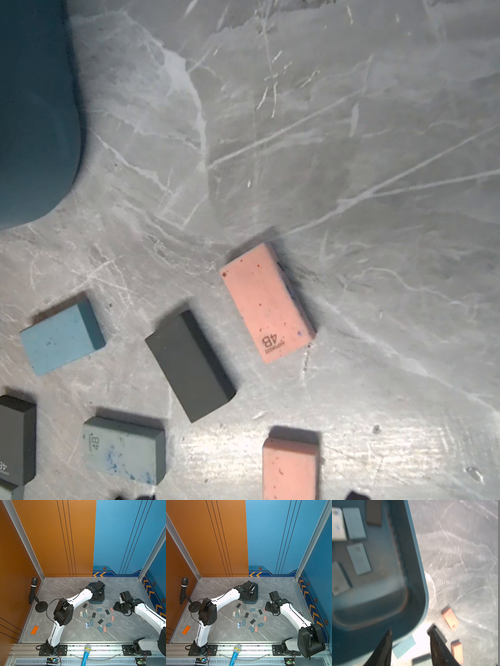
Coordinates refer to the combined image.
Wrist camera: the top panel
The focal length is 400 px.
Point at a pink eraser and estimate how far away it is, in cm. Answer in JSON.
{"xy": [289, 487], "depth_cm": 18.0}
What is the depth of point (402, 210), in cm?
15.9
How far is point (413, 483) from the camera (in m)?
0.172
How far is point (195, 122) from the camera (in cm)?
18.1
